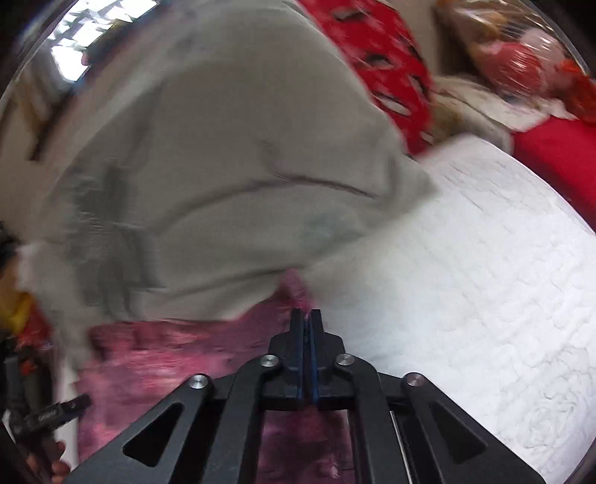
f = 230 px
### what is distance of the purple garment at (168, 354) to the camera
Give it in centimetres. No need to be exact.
roughly 15 centimetres

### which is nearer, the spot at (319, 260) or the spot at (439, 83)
the spot at (319, 260)

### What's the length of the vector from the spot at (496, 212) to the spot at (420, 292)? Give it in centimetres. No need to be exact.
roughly 11 centimetres

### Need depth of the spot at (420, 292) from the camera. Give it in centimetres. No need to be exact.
roughly 13 centimetres

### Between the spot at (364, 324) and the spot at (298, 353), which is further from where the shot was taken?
the spot at (364, 324)

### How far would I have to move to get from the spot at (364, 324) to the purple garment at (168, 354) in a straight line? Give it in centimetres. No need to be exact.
roughly 15 centimetres

